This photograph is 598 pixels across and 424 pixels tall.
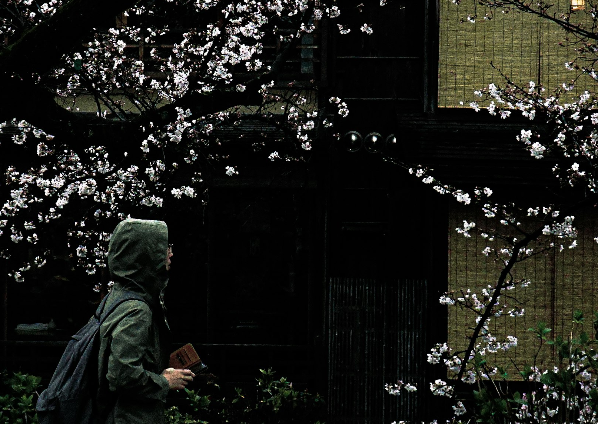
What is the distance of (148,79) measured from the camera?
1156 cm

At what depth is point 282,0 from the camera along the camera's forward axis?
42.5 feet

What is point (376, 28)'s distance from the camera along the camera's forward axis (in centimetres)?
1446

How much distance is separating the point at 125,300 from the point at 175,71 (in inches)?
294

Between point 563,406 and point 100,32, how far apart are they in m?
5.15

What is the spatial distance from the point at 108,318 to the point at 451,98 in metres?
9.62

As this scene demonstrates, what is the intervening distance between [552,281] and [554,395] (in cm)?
667

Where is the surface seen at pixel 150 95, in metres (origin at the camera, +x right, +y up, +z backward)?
(-1.85, 1.44, -12.04)

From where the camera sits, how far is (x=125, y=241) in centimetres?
493

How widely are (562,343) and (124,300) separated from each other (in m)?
3.39

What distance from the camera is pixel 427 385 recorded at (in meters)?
13.3

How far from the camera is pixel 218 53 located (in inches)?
498

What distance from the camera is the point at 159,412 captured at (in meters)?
4.82

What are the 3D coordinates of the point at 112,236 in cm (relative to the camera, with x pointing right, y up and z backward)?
(-95, -13, -494)

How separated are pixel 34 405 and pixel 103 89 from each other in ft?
16.7

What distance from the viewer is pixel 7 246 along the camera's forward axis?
540 inches

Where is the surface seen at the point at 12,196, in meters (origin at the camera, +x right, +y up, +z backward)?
(-3.66, 0.20, -12.32)

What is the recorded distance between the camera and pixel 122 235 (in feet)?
16.2
